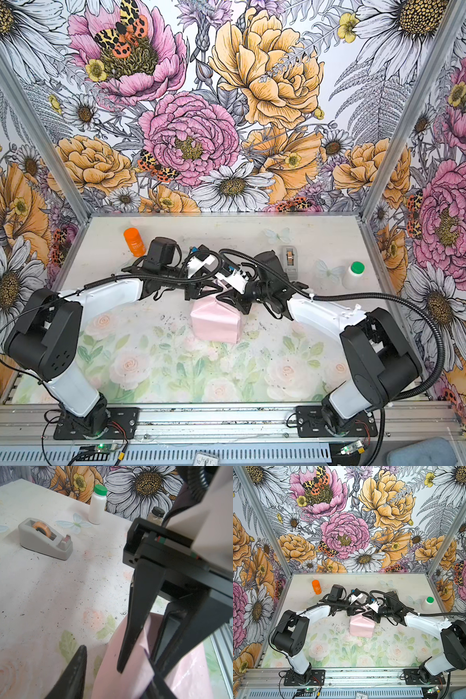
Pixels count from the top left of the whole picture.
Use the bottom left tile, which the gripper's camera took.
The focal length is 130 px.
Operator: In this image, is the grey tape dispenser seen at (45, 539) narrower than 3 cm?
Robot: nope
Operator: distance from camera to the grey tape dispenser seen at (45, 539)?
Robot: approx. 30.2 cm
